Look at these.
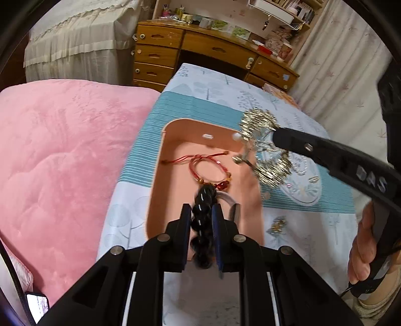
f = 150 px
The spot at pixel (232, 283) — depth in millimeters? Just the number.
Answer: 154
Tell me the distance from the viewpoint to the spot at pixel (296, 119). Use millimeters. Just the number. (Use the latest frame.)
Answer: 435
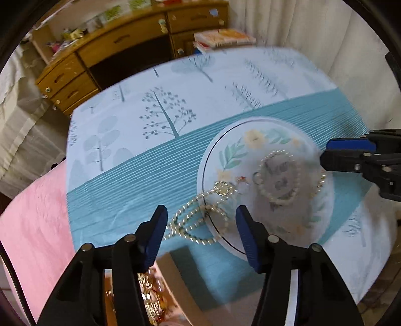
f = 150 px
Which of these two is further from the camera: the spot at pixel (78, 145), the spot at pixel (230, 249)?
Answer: spot at pixel (78, 145)
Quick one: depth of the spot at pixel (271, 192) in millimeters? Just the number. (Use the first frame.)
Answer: 242
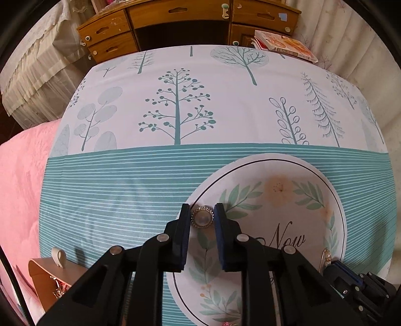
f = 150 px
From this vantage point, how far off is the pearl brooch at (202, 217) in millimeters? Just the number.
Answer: 127
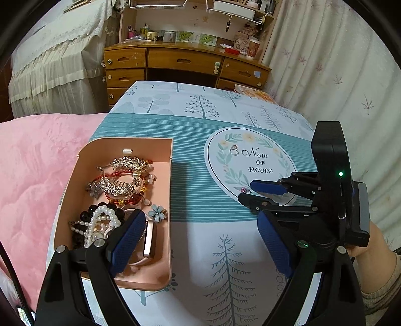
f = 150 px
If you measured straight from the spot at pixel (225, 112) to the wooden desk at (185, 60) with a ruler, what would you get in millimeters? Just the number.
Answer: 727
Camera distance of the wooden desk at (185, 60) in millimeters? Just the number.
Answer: 807
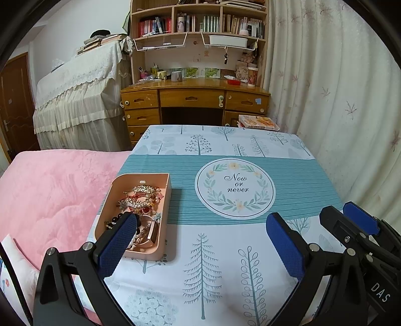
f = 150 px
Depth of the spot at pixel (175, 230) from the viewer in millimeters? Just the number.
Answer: 279
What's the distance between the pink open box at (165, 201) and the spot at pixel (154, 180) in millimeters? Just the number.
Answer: 71
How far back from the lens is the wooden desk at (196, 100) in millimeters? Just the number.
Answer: 1062
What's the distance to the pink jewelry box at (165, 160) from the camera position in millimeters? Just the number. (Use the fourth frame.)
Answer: 228
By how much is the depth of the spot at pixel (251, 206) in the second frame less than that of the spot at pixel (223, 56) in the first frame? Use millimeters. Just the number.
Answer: 629
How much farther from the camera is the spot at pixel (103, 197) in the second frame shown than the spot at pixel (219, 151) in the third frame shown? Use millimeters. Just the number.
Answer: 45
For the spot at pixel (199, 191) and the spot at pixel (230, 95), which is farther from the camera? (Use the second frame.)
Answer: spot at pixel (230, 95)
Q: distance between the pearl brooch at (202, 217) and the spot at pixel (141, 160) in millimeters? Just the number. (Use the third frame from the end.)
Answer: 80
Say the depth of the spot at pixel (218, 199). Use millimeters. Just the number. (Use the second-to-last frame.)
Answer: 212
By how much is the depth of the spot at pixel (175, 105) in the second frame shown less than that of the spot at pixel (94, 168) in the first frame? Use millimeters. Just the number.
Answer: 74
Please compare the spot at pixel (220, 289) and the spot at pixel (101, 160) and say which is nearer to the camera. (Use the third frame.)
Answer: spot at pixel (220, 289)
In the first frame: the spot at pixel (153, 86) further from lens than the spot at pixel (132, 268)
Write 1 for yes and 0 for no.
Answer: 1
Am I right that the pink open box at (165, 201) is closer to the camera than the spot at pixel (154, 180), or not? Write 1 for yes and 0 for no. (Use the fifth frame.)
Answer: 1
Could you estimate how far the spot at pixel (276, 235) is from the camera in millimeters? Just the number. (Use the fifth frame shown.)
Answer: 91
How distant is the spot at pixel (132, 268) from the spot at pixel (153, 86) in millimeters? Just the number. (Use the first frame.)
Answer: 1265
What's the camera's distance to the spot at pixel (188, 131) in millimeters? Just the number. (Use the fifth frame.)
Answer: 570
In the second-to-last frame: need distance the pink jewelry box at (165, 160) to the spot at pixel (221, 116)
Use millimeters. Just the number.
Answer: 197
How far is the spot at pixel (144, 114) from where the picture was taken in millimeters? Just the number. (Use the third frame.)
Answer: 162
